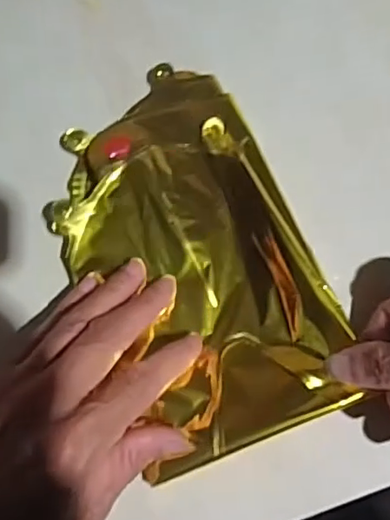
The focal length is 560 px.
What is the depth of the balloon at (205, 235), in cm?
33.2
